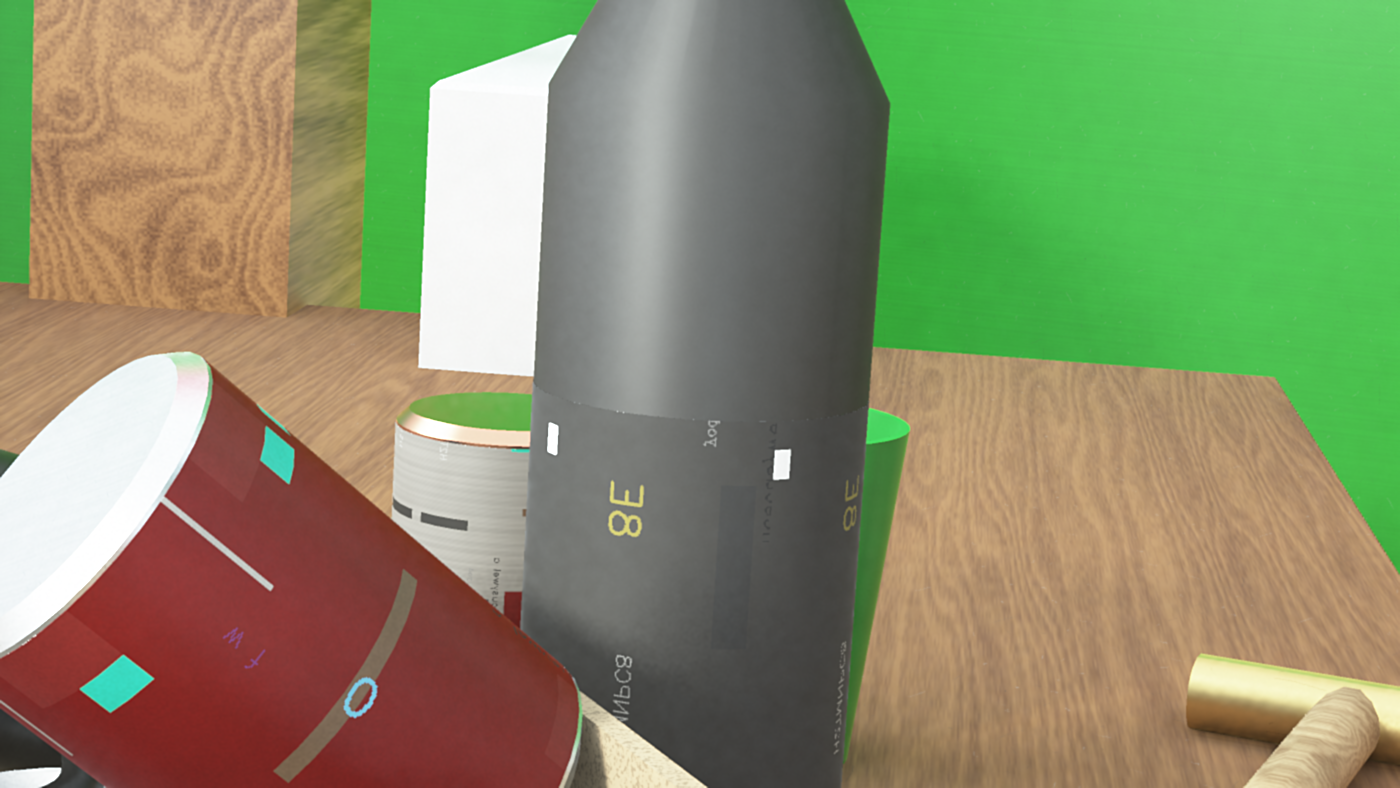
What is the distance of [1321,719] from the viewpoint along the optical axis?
92.9 centimetres

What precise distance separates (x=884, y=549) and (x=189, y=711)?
17.27 inches

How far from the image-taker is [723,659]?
705 millimetres

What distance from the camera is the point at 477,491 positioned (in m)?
0.89

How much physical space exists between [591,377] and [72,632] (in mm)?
226

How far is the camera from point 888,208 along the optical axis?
2.94m

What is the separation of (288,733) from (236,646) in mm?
20

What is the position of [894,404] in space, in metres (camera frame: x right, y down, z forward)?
(0.110, 0.006, 1.590)

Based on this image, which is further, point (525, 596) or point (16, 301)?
point (16, 301)

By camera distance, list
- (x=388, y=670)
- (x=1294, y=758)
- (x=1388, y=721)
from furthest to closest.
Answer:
1. (x=1388, y=721)
2. (x=1294, y=758)
3. (x=388, y=670)

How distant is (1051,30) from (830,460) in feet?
7.23

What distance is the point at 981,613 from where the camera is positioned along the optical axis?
114.0 centimetres

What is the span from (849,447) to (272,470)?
232mm

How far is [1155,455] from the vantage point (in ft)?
4.89

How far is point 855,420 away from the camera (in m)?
0.72

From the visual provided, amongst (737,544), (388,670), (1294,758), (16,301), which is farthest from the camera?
(16,301)

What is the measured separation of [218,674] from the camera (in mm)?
506

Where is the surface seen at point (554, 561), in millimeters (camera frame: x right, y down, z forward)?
(-37, 43, 717)

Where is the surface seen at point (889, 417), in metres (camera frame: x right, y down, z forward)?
(0.063, 0.008, 0.937)

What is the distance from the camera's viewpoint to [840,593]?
0.72m

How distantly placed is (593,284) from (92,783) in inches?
6.92

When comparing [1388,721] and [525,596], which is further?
[1388,721]
